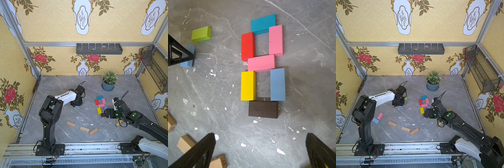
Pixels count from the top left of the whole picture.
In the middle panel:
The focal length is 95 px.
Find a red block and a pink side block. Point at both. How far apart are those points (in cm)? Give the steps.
Red block: at (247, 46), depth ~ 21.9 cm
Pink side block: at (275, 40), depth ~ 20.1 cm
Offset across the image ~ 6.1 cm
Depth offset = 21.9 - 20.1 = 1.8 cm
Straight-line distance = sqrt(offset across the image**2 + depth offset**2) = sqrt(6.1**2 + 1.8**2) = 6.4 cm
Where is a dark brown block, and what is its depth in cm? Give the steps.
Location: (263, 109)
Edges: (248, 108), (277, 109)
Apparent span = sqrt((277 - 248)**2 + (109 - 108)**2) = 29 px
Actual span ~ 5.9 cm
Distance = focal length * actual span / apparent span = 95 * 5.9 / 29 = 19.3 cm
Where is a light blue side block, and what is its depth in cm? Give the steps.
Location: (277, 85)
Edges: (277, 68), (278, 100)
Apparent span = sqrt((278 - 277)**2 + (100 - 68)**2) = 32 px
Actual span ~ 5.9 cm
Distance = focal length * actual span / apparent span = 95 * 5.9 / 32 = 17.5 cm
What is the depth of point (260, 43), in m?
0.227
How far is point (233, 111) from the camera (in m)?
0.222
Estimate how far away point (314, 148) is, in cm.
8.0
